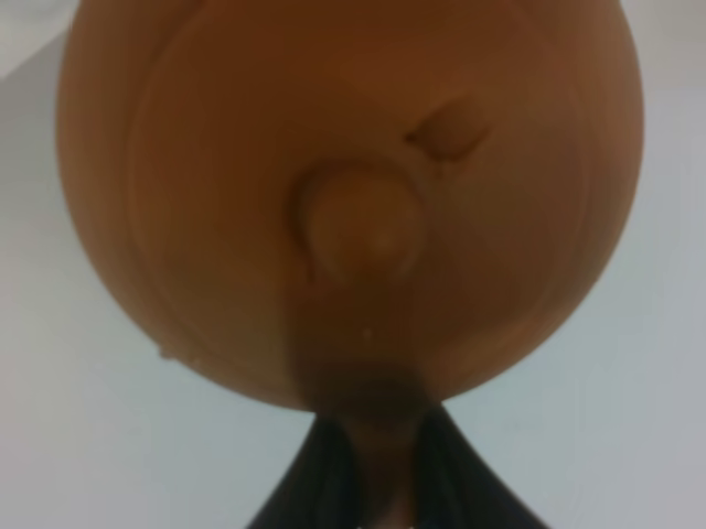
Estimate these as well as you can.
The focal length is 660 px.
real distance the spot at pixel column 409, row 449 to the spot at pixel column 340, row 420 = 0.5 in
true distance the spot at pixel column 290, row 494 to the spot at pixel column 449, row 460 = 0.9 in
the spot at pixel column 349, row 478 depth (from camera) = 3.8 in
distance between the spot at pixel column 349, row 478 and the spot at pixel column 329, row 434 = 0.4 in
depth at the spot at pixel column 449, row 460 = 3.7 in
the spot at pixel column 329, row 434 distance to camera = 4.1 in
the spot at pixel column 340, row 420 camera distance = 4.3 in
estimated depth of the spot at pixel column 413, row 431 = 4.1 in
